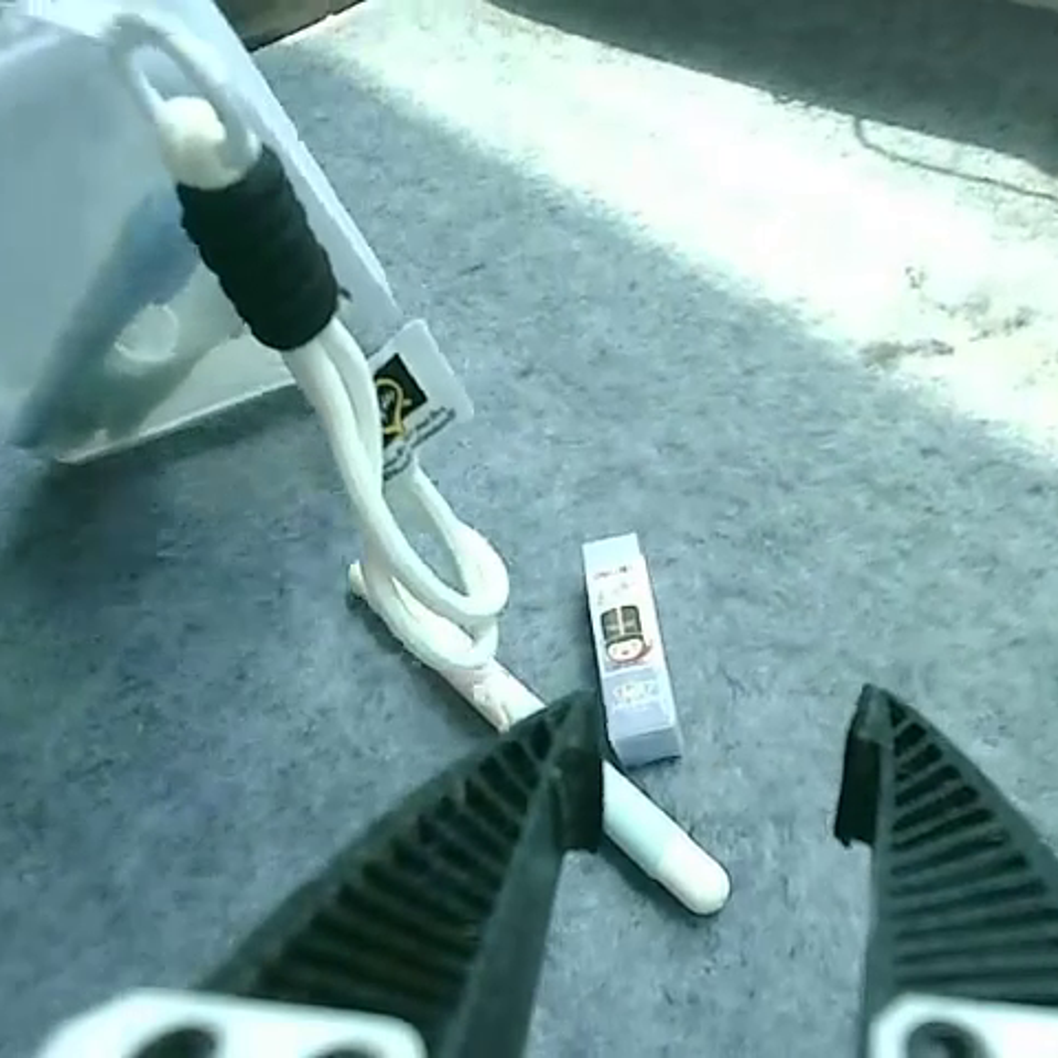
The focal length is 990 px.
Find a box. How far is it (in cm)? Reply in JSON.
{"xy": [631, 649], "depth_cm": 25.5}
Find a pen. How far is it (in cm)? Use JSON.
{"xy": [640, 834], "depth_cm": 23.0}
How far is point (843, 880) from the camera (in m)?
0.225
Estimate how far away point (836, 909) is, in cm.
22.1
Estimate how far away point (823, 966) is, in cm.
21.4
